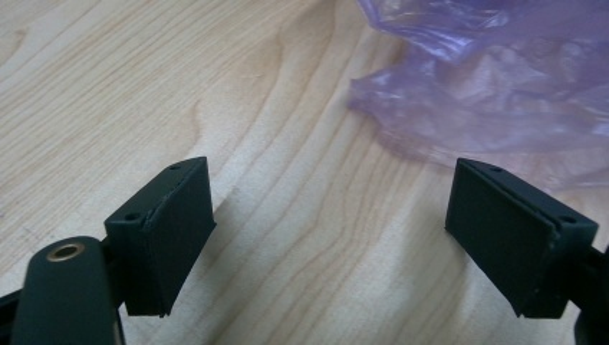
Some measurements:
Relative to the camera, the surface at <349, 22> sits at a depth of 14.5 centimeters.
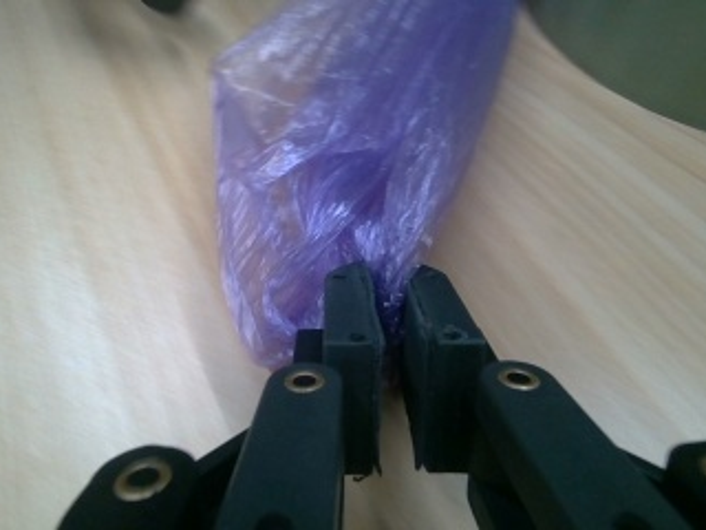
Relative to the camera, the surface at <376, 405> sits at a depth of 7.2 centimeters.
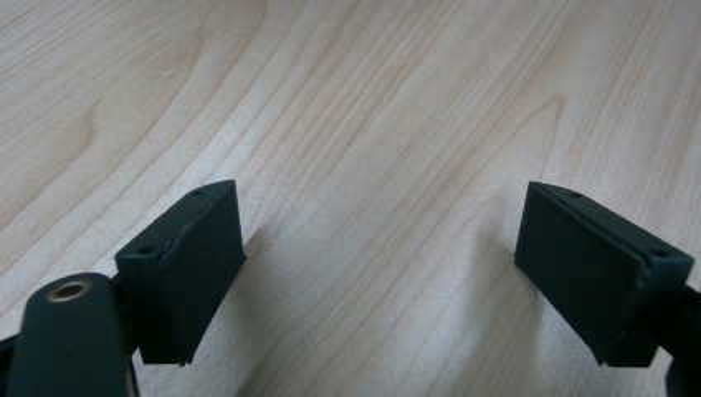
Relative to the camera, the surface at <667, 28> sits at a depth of 14.4 centimeters.
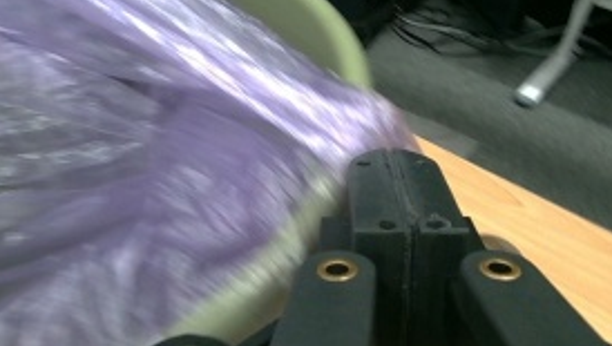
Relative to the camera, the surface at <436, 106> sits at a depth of 152.6 centimeters.
